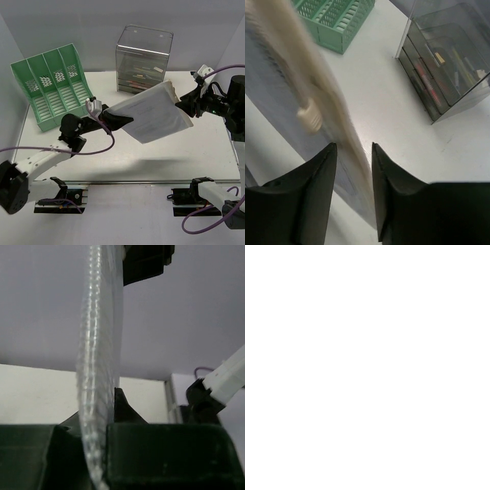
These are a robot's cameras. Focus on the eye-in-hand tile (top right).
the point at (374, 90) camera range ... 61 centimetres.
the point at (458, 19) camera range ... 38 centimetres.
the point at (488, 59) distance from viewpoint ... 35 centimetres.
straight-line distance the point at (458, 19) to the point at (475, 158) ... 37 centimetres.
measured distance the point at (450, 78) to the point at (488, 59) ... 11 centimetres.
